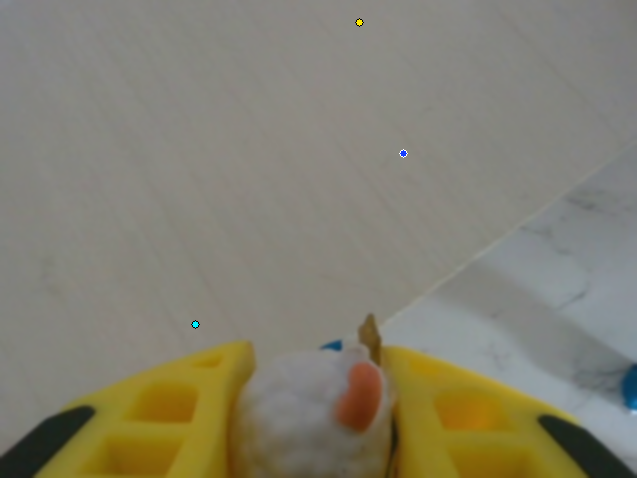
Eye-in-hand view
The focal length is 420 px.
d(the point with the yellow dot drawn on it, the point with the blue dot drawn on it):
6 centimeters.
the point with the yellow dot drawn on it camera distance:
17 centimeters.
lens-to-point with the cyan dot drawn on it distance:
14 centimeters.
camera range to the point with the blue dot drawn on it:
15 centimeters.
